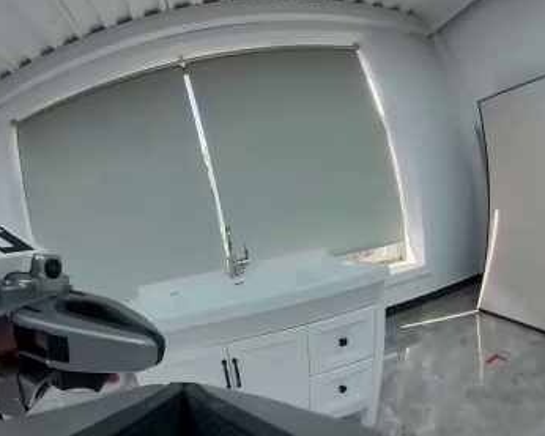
Prompt: If you measured from the camera, how much farther would the spot at pixel (298, 202) be than the spot at pixel (191, 359)? (Unit: meters)
Response: Roughly 1.53 m

Prompt: The spot at pixel (218, 255) is it farther from camera than the spot at pixel (312, 79)?
Response: Nope

Prompt: If I'm looking through this camera, how far away is the spot at pixel (290, 166)? (Unit: meters)
Response: Roughly 2.24 m

Prompt: distance camera the spot at pixel (295, 252)
(Unit: meters)
Response: Roughly 2.21 m

Prompt: depth from camera for the spot at pixel (29, 77)
(Unit: meters)
Response: Roughly 1.37 m

